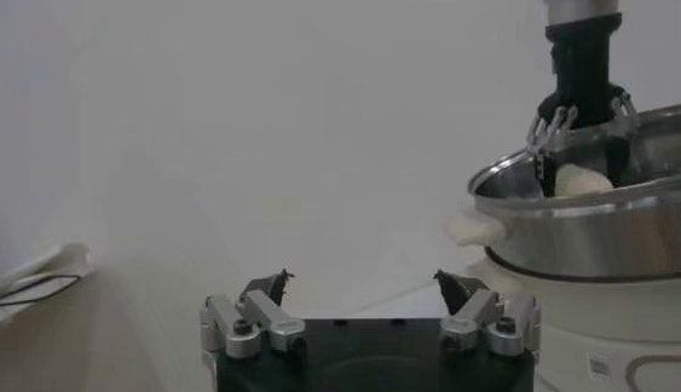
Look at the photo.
What's the camera depth reading for the steamer seen at (606, 225)? I need it in cm.
Approximately 29.0 centimetres.
Depth estimate for the spot at (3, 6), please. I need it in cm.
63.4 centimetres or so.
Tell me the depth offset from the spot at (596, 234) to the spot at (667, 122). I need it in cm.
It's 16.4 centimetres farther away.
Pick the farther one: the spot at (530, 266) or the spot at (361, 119).
That would be the spot at (361, 119).
From this vantage point, how far off is the spot at (671, 363)? I need it in cm.
The depth is 29.2 centimetres.
How much distance separates the camera from the spot at (333, 49)? I need it in cm.
Close to 63.9 centimetres.
